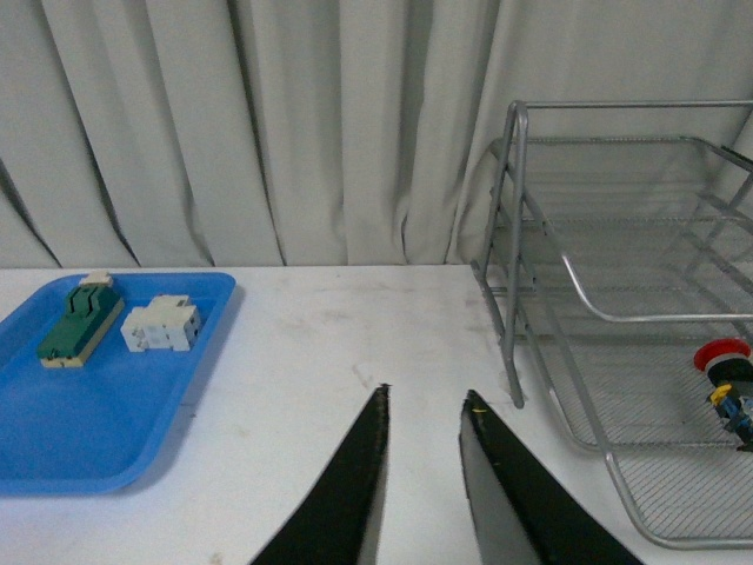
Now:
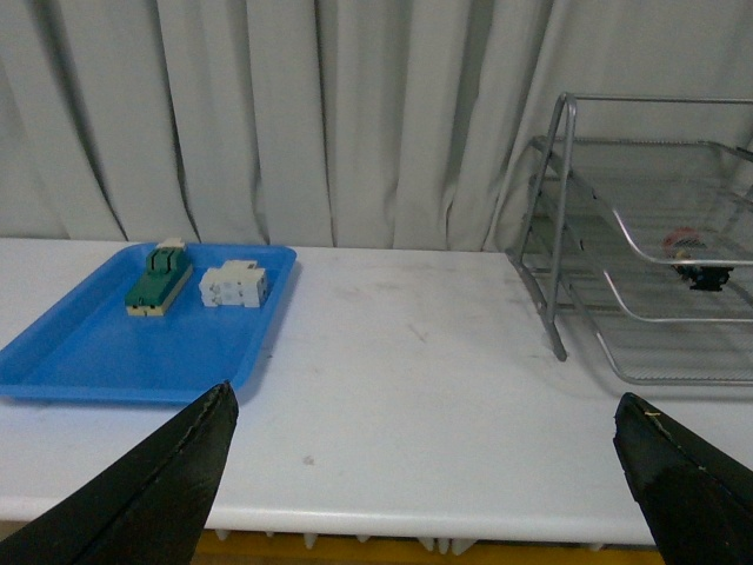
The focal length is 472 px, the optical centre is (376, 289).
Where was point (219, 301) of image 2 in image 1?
[145, 346]
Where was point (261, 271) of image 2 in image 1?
[191, 309]
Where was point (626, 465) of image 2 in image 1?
on the gripper
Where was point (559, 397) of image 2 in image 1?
hidden
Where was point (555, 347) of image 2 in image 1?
[513, 391]
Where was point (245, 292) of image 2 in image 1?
[172, 335]
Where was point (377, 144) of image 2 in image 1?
[316, 156]
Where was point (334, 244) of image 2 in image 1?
[284, 262]
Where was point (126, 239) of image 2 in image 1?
[59, 265]
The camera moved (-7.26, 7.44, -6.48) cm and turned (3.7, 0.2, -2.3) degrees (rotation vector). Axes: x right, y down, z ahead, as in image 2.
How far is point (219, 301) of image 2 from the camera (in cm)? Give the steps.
Match in image 1: (145, 346)
Lens distortion: small
With the camera's turn undone = (145, 346) rotated by (-3.7, -0.2, 2.3) degrees = (138, 368)
Shift in x = 138 - 219 = -81 px
Pixels from centre = 138 - 376 = -238 px
Depth = (focal length · move right - pixels from centre · move ahead) / shift = (472 · (-7.26) - (-238) · (-6.48)) / (-81) = (-3426.72 - 1542.24) / (-81) = -4968.96 / (-81) = 61.3 cm
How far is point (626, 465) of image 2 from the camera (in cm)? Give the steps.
Match in image 1: it moves with the camera, so can't triangulate
Depth ≈ 9.4 cm
